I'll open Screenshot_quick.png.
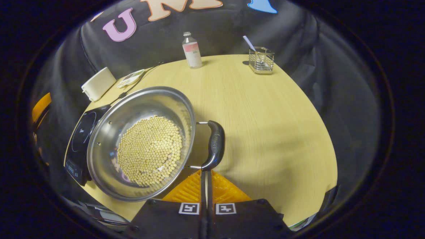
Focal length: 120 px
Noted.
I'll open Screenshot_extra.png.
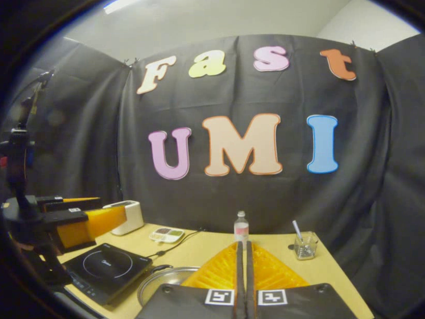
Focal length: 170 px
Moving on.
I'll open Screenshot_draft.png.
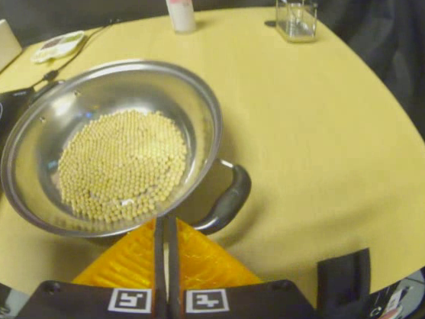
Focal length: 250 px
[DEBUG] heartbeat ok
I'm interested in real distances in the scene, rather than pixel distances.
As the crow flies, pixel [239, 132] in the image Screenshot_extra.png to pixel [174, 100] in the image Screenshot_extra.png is 16.8 in.
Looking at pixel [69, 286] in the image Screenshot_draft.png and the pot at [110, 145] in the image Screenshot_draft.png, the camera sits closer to pixel [69, 286] in the image Screenshot_draft.png.
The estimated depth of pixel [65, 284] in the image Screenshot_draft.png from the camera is 2.7 in.
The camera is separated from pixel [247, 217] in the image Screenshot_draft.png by 10.2 in.
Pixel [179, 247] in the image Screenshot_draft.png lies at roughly 4.7 in from the camera.
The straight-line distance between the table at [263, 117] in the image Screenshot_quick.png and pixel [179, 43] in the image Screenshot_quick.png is 23.5 in.
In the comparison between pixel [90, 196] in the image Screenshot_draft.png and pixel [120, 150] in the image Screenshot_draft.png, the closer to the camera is pixel [90, 196] in the image Screenshot_draft.png.
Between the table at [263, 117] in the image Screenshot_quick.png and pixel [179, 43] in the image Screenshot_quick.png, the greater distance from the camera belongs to pixel [179, 43] in the image Screenshot_quick.png.
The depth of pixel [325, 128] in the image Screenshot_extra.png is 25.1 in.
